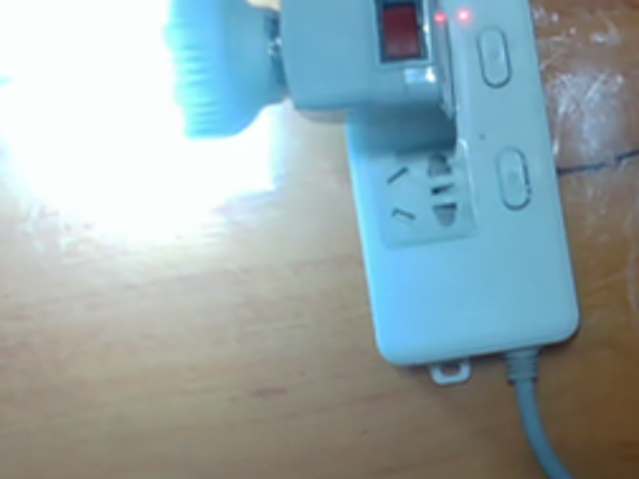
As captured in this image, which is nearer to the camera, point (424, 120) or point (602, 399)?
point (424, 120)

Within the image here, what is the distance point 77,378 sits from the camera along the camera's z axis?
17.46 inches

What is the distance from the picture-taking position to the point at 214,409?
43.4 centimetres

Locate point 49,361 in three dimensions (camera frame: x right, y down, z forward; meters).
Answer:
(-0.098, 0.045, 0.446)

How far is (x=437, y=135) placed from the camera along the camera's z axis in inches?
15.13

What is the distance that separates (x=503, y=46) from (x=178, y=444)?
187 millimetres

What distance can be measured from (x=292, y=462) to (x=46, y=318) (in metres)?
0.105

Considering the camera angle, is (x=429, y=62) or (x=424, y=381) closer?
(x=429, y=62)

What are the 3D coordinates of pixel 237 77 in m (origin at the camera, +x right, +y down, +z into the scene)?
(-0.024, -0.048, 0.353)

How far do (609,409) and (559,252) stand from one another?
0.210 ft

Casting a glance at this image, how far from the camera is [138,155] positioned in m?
0.443

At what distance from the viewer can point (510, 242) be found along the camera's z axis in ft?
1.286

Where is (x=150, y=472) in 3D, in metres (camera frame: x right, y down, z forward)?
(-0.061, 0.086, 0.437)

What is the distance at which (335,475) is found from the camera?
424 millimetres

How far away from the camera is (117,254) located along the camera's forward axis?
1.454 ft

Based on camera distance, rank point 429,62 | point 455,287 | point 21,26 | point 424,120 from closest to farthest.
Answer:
1. point 429,62
2. point 424,120
3. point 455,287
4. point 21,26

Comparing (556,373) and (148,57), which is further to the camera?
(148,57)

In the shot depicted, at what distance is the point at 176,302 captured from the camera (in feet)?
1.438

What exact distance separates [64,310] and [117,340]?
23 mm

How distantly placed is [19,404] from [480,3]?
0.733 feet

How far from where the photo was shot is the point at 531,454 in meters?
0.411

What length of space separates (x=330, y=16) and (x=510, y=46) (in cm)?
8.3

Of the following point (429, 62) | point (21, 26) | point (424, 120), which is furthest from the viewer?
point (21, 26)
